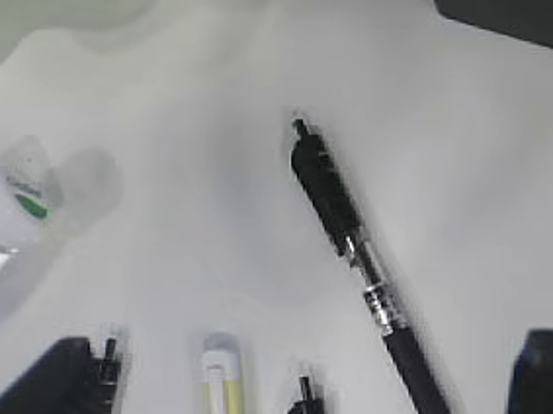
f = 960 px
Depth estimate for pixel [544, 301], please. [cm] -> 36.3 centimetres
Does pixel [255, 303] sit beyond the 20 centimetres mark from the camera? (Y/N) -> Y
how far is pixel [544, 301] from pixel [135, 315] in real life
[cm] -> 16.9 centimetres
